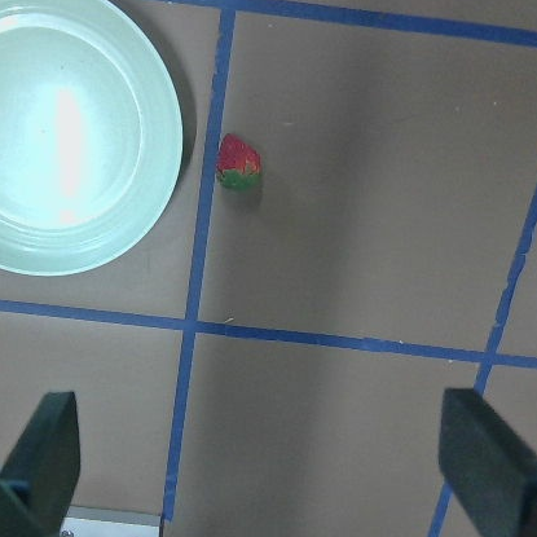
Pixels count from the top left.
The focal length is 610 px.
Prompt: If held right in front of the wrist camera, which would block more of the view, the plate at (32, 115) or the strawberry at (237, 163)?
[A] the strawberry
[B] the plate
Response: [B]

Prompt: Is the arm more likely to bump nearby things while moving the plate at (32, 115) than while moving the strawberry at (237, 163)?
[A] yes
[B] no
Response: [A]

